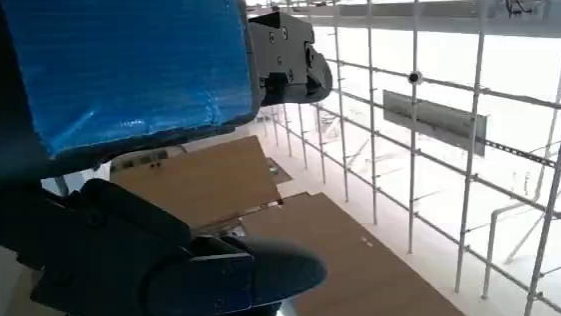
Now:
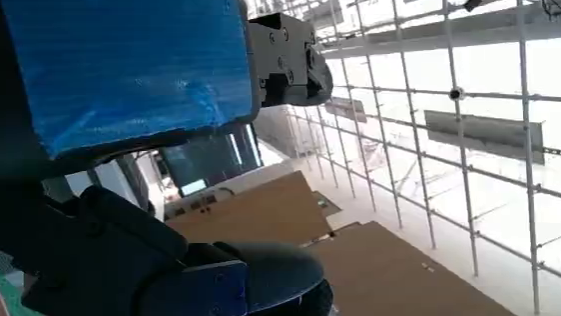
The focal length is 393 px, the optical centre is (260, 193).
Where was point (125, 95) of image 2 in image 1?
on the gripper
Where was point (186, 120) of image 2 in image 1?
on the gripper
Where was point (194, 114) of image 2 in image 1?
on the gripper
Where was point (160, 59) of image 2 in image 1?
on the gripper
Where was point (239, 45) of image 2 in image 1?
on the gripper
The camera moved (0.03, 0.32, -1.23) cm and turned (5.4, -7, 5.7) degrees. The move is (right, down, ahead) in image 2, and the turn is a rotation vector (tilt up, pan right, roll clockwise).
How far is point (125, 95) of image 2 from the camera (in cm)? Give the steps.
In image 1: it moves with the camera, so can't triangulate
Depth by eye ≈ 5.4 cm
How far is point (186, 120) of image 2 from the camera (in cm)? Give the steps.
In image 1: it moves with the camera, so can't triangulate
Depth by eye ≈ 6.1 cm
